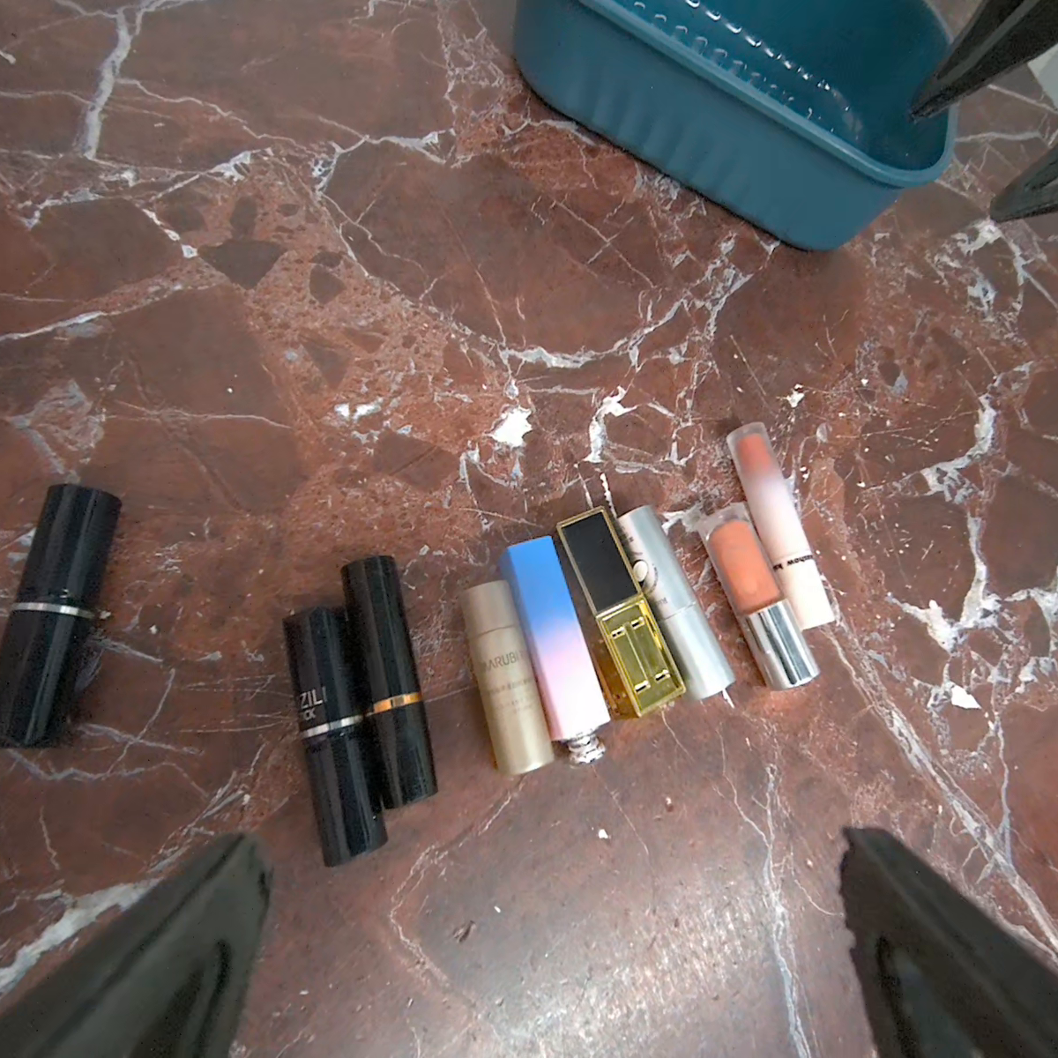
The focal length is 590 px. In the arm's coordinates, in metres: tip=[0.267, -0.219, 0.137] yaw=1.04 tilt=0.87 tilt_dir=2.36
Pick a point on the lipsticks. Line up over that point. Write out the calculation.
Lipsticks: pixel (553, 634)
Spot straight below the gripper: (447, 811)
Error right in the image ≈ 0.034 m
Error up in the image ≈ 0.057 m
Image right, in the arm's axes = (cos(yaw), sin(yaw)) = (cos(1.04), sin(1.04)) = (0.506, 0.862)
Image up, in the arm's axes = (-sin(yaw), cos(yaw)) = (-0.862, 0.506)
Move = error right × image right + error up × image up = 0.034 × (0.506, 0.862) + 0.057 × (-0.862, 0.506) = (-0.032, 0.058) m
New position = tip + move = (0.267, -0.219) + (-0.032, 0.058) = (0.235, -0.161) m
Distance to move = √((-0.032)² + 0.058²) = 0.066 m
Lined up before the move (within 0.02 m)? 0.066 ≥ 0.02, so no
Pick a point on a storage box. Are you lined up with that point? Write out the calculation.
Storage box: pixel (715, 127)
Spot straight below the gripper: (447, 811)
Error right in the image ≈ 0.109 m
Error up in the image ≈ 0.292 m
Image right, in the arm's axes = (cos(yaw), sin(yaw)) = (cos(1.04), sin(1.04)) = (0.506, 0.862)
Image up, in the arm's axes = (-sin(yaw), cos(yaw)) = (-0.862, 0.506)
Move = error right × image right + error up × image up = 0.109 × (0.506, 0.862) + 0.292 × (-0.862, 0.506) = (-0.197, 0.242) m
New position = tip + move = (0.267, -0.219) + (-0.197, 0.242) = (0.070, 0.023) m
Distance to move = √((-0.197)² + 0.242²) = 0.312 m
Lined up (within 0.02 m)? 0.312 ≥ 0.02, so no
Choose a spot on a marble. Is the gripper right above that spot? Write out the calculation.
Marble: pixel (257, 273)
Spot straight below the gripper: (447, 811)
Error right in the image ≈ -0.092 m
Error up in the image ≈ 0.196 m
Image right, in the arm's axes = (cos(yaw), sin(yaw)) = (cos(1.04), sin(1.04)) = (0.506, 0.862)
Image up, in the arm's axes = (-sin(yaw), cos(yaw)) = (-0.862, 0.506)
Move = error right × image right + error up × image up = -0.092 × (0.506, 0.862) + 0.196 × (-0.862, 0.506) = (-0.216, 0.020) m
New position = tip + move = (0.267, -0.219) + (-0.216, 0.020) = (0.051, -0.199) m
Distance to move = √((-0.216)² + 0.020²) = 0.217 m
Lined up (within 0.02 m)? 0.217 ≥ 0.02, so no
